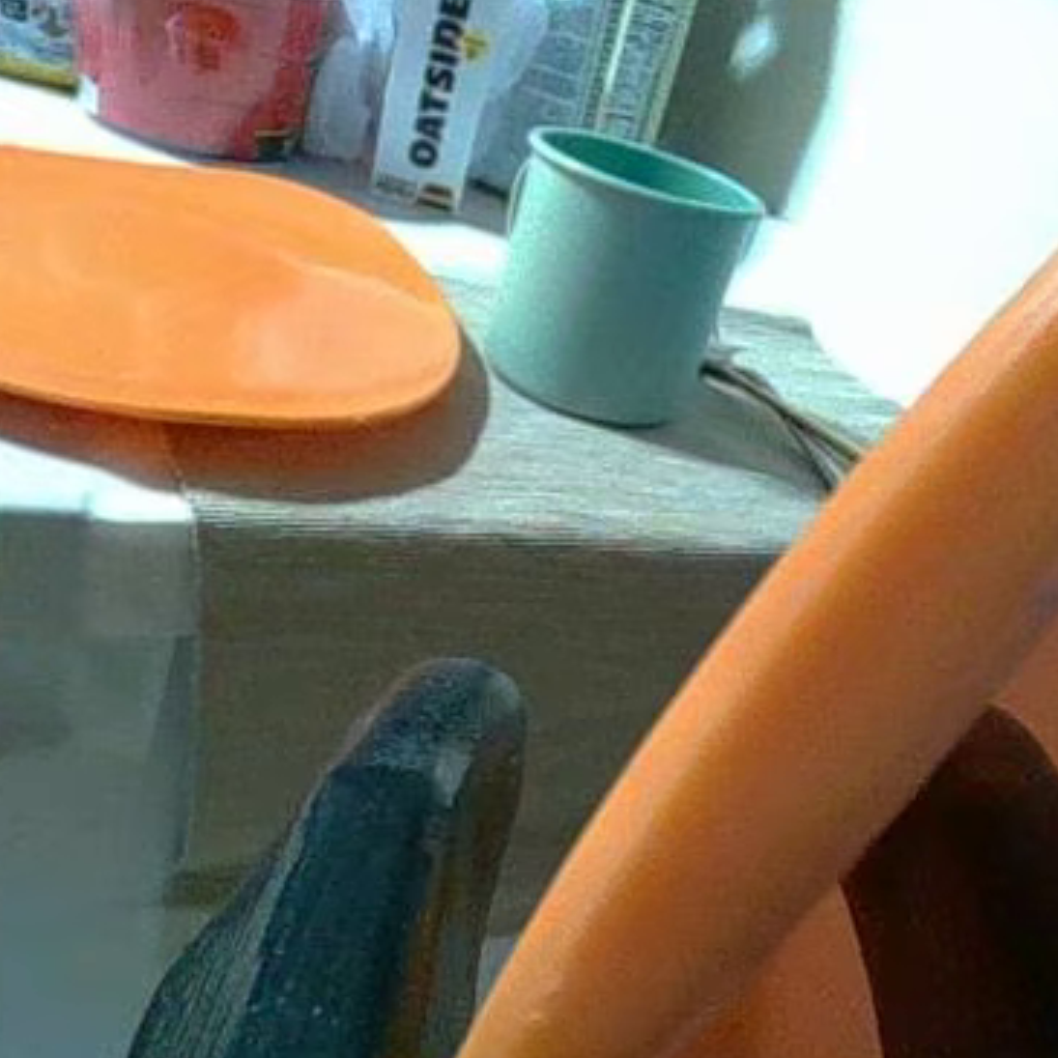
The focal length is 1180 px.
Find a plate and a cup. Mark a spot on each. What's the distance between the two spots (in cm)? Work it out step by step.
Plate: pixel (184, 294), depth ≈ 39.5 cm
Cup: pixel (627, 233), depth ≈ 38.3 cm
Offset across the image ≈ 15.0 cm
Depth offset = 39.5 - 38.3 = 1.2 cm
Total distance = √(offset across the image² + depth offset²) = √(15.0² + 1.2²) = 15.0 cm
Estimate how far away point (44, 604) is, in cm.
29.4
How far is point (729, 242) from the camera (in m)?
0.393
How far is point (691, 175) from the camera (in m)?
0.444
